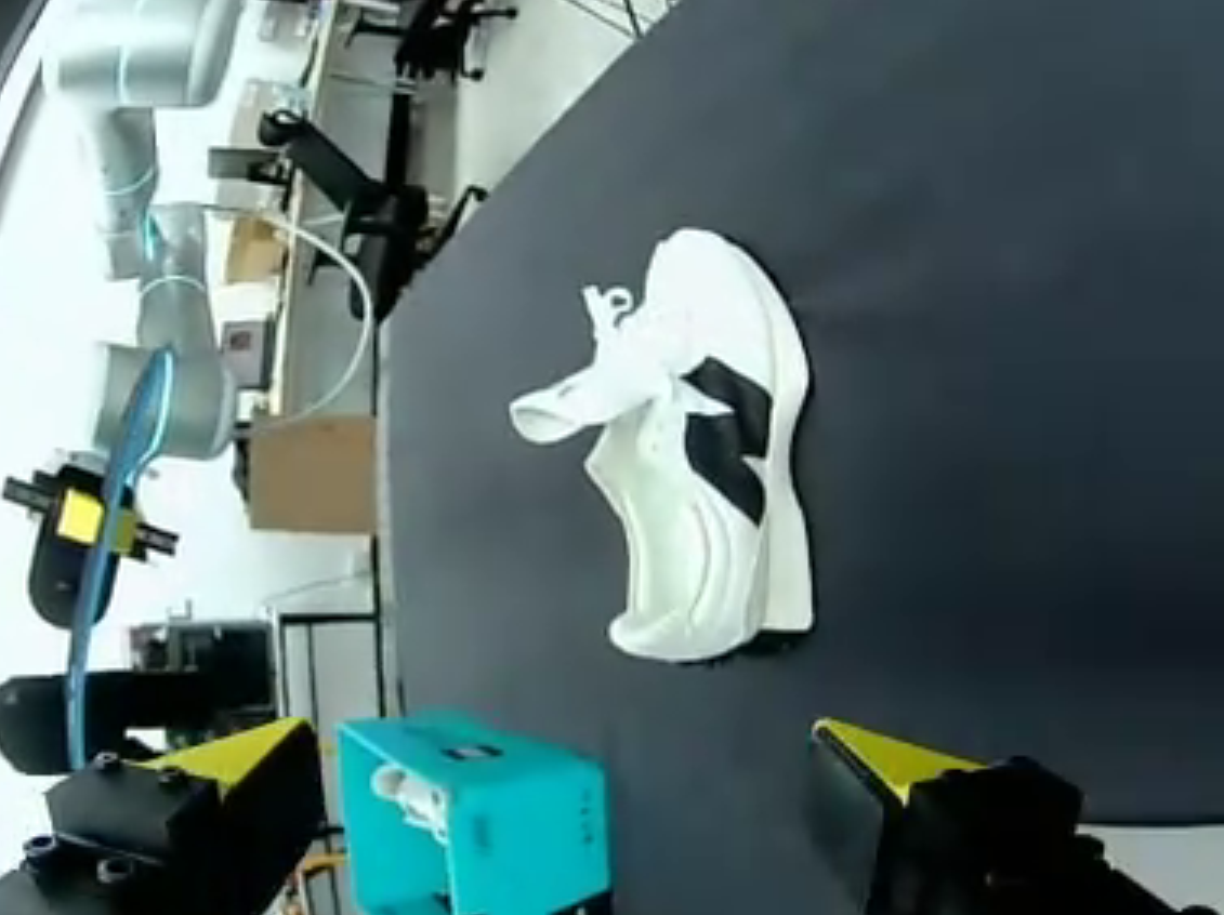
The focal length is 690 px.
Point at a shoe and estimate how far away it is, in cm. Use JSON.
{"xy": [689, 390], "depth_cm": 40.4}
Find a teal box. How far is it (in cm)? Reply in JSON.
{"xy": [495, 913], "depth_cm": 49.6}
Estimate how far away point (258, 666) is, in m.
2.607
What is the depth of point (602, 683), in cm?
59.3
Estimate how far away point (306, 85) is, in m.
3.424
